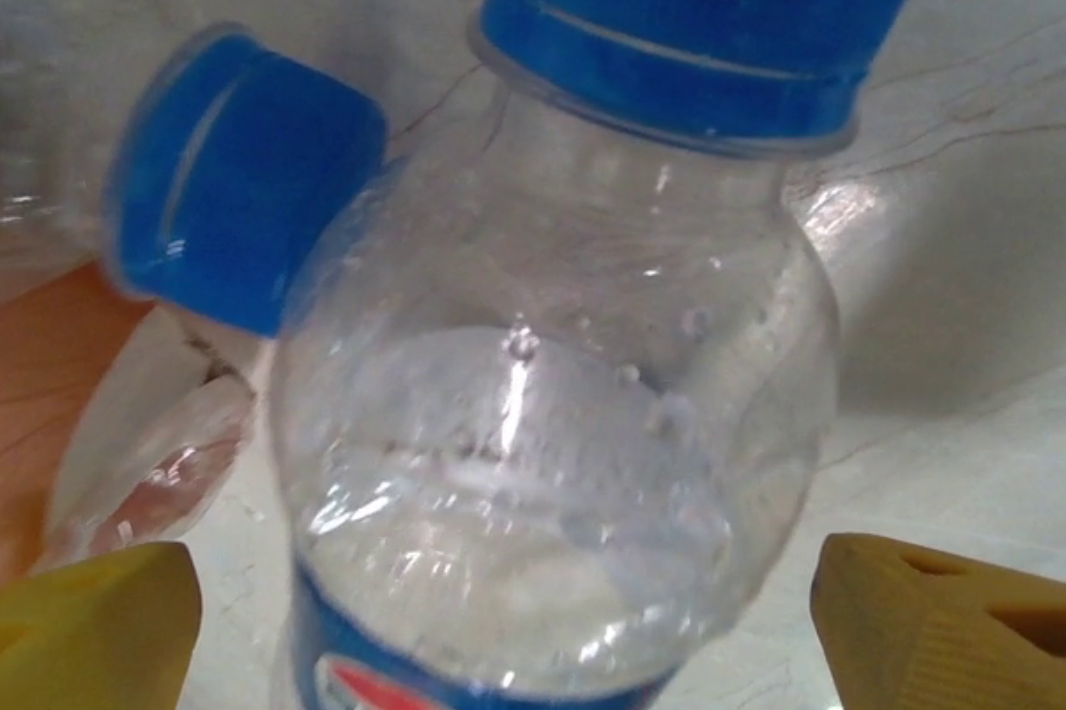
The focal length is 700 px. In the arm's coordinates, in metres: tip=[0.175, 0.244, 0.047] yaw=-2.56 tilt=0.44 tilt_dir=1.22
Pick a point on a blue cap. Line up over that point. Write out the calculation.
Blue cap: at (250, 147)
Spot straight below the gripper: (575, 390)
Offset right in the image: about -0.026 m
Offset up in the image: about 0.057 m
Image right, in the arm's axes = (cos(yaw), sin(yaw)) = (cos(-2.56), sin(-2.56)) = (-0.836, -0.549)
Image up, in the arm's axes = (-sin(yaw), cos(yaw)) = (0.549, -0.836)
Move = offset right * image right + offset up * image up = -0.026 * (-0.836, -0.549) + 0.057 * (0.549, -0.836) = (0.053, -0.033) m
Goal = tip + move = (0.175, 0.244) + (0.053, -0.033) = (0.228, 0.211) m
Length of the move = sqrt(0.053^2 + (-0.033)^2) = 0.062 m
Lined up before the move (within 0.02 m)? 0.062 >= 0.02, so no
